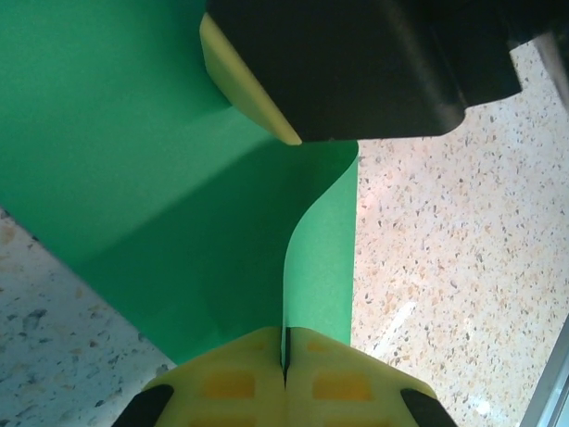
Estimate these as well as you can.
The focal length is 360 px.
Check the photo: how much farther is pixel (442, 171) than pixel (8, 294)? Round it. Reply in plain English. Pixel (442, 171) is 9 centimeters farther back.
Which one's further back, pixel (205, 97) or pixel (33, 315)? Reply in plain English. It's pixel (205, 97).
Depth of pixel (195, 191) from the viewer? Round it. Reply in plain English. 11 centimeters from the camera.
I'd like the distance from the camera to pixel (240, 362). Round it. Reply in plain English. Roughly 7 centimeters.
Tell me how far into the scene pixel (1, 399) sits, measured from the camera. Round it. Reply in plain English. It's roughly 8 centimeters from the lens.
